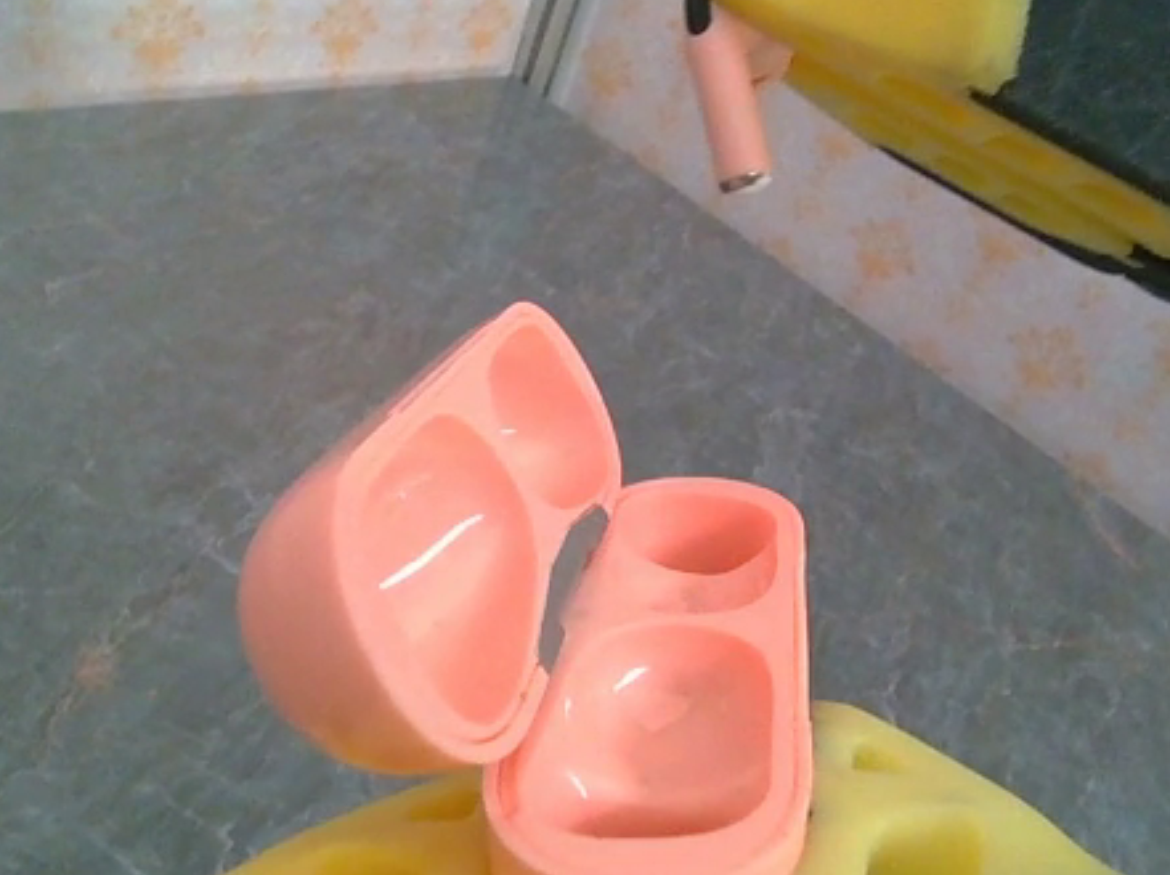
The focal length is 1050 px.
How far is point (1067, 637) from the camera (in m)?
0.547
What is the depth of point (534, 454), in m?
0.102
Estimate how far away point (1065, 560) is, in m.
0.605
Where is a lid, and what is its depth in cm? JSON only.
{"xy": [383, 666], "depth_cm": 5.6}
